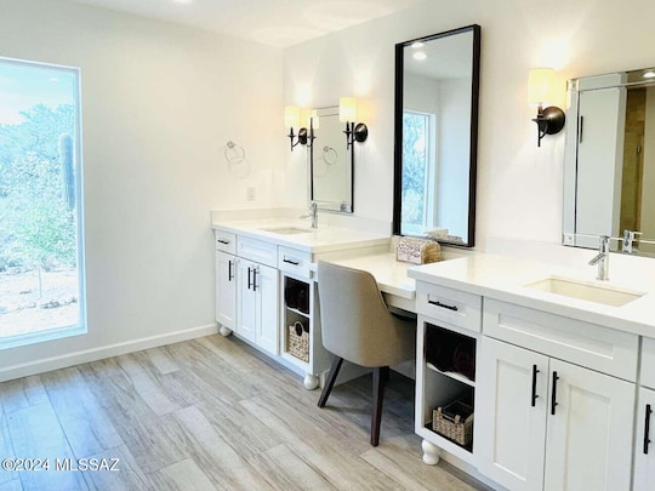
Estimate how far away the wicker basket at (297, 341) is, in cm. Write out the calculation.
Endpoints: (298, 320), (298, 359)
True size ≈ 25.3 cm
Apparent size = 359 - 320 = 39 px
Focal length ≈ 450 px
Depth = focal length × true size / apparent size = 450 × 25.3 / 39 = 291.9 cm
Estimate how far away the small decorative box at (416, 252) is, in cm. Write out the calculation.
Endpoints: (395, 248), (442, 254)
True size ≈ 27.5 cm
Apparent size = √((442 - 395)² + (254 - 248)²) = 47 px
Depth = focal length × true size / apparent size = 450 × 27.5 / 47 = 263.3 cm
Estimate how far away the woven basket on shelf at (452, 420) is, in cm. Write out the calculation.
Endpoints: (456, 400), (456, 444)
True size ≈ 20.0 cm
Apparent size = 444 - 400 = 44 px
Depth = focal length × true size / apparent size = 450 × 20.0 / 44 = 204.5 cm
